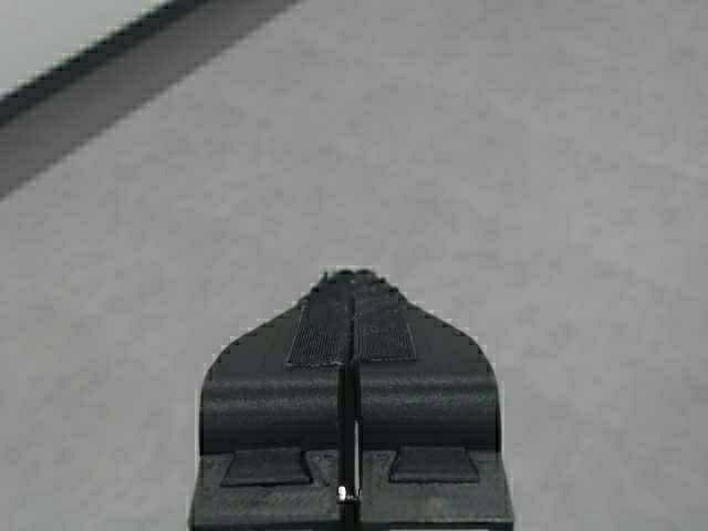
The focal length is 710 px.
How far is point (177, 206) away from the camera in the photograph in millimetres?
1408

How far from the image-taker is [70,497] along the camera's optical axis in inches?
40.16

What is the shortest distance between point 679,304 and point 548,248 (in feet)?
0.794

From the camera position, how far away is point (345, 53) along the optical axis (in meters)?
1.746

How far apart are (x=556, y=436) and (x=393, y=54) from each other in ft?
3.451

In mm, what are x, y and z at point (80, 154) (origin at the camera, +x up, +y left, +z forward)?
(195, 632, 1469)

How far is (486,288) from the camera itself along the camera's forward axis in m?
1.230

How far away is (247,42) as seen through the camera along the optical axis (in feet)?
5.557

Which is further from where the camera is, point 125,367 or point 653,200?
point 653,200

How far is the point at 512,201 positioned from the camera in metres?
1.376

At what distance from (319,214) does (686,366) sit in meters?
0.699

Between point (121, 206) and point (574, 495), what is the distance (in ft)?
3.287

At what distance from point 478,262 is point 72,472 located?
2.410ft

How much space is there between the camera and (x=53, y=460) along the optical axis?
1060 millimetres

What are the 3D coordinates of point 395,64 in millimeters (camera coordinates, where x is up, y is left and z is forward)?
(442, -25, 1707)

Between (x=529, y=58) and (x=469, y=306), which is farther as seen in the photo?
(x=529, y=58)

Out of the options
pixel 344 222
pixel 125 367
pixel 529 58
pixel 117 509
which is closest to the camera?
pixel 117 509

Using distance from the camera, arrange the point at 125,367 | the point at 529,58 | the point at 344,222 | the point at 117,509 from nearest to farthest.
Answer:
the point at 117,509 < the point at 125,367 < the point at 344,222 < the point at 529,58

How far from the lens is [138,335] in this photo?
47.50 inches

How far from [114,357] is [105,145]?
1.894 feet

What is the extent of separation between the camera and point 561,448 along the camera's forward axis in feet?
3.357

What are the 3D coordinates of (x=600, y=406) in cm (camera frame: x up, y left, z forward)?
(-23.9, -32.4, 106.8)

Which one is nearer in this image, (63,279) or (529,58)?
(63,279)
